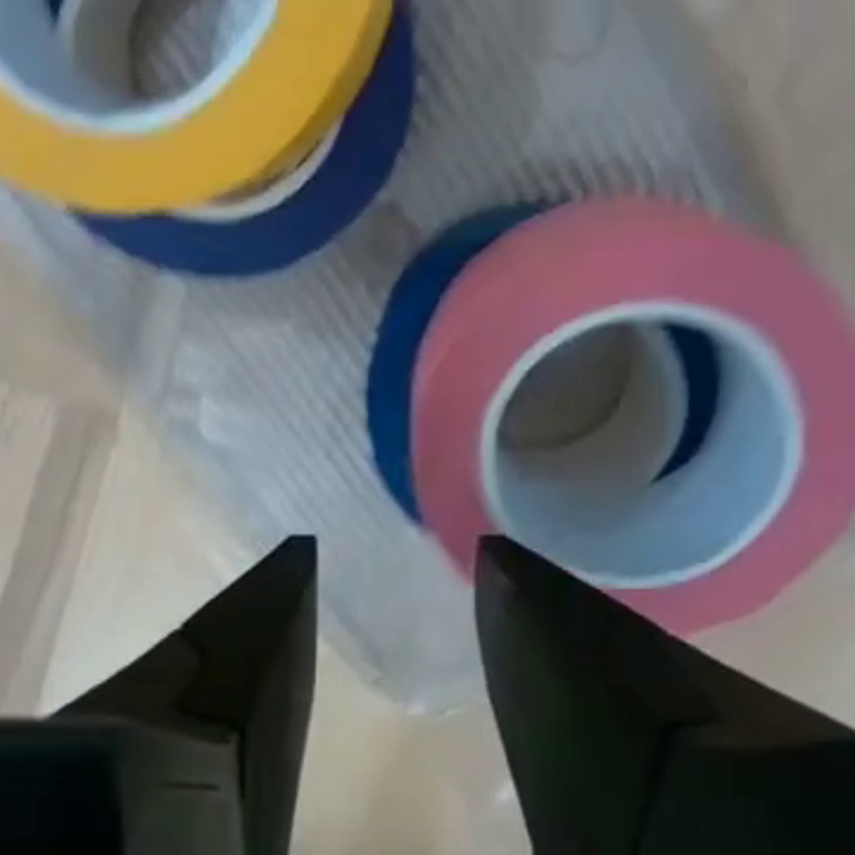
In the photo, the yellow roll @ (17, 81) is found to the left of the gripper.
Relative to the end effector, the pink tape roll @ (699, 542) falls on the right.
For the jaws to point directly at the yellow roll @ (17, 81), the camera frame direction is up.
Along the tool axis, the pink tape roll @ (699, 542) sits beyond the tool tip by 9 millimeters.
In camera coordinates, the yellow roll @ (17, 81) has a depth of 92 millimeters.
